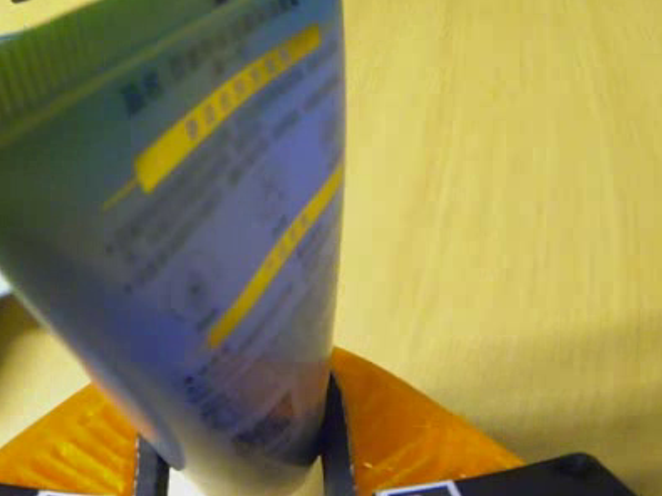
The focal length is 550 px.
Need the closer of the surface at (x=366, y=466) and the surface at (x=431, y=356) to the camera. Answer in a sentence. Checking the surface at (x=366, y=466) against the surface at (x=431, y=356), the one with less depth is the surface at (x=366, y=466).
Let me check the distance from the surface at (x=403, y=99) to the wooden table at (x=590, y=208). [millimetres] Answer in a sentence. The segment joining the surface at (x=403, y=99) and the wooden table at (x=590, y=208) has a length of 158 millimetres.
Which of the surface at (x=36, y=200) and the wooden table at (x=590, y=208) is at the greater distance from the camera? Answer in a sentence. Comparing the wooden table at (x=590, y=208) and the surface at (x=36, y=200), the more distant object is the wooden table at (x=590, y=208).
